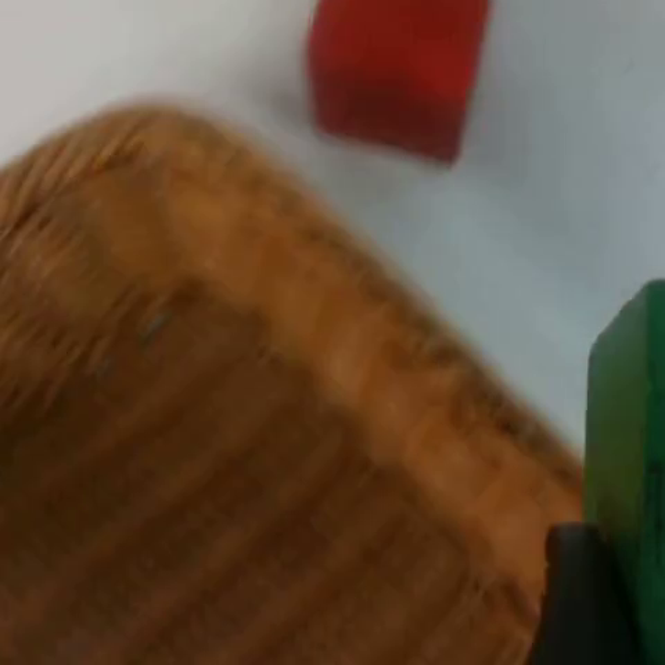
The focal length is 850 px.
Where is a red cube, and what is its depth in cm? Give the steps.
Pixel: (392, 63)
Opposite edges: (309, 51), (474, 82)
Size in pixels = √((474 - 309)² + (82 - 51)²) = 168 px
Real size ≈ 4.8 cm
Depth = focal length · real size / size in pixels = 850 · 4.8 / 168 = 24.3 cm
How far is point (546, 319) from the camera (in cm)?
28.2
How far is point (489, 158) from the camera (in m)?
0.294
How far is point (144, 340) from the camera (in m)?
0.264
